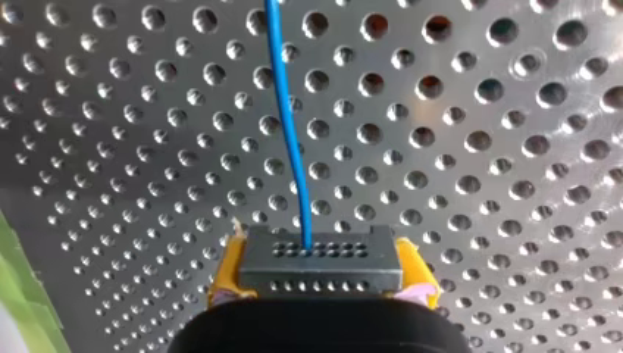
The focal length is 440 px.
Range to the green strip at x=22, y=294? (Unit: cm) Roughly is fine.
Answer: 30 cm
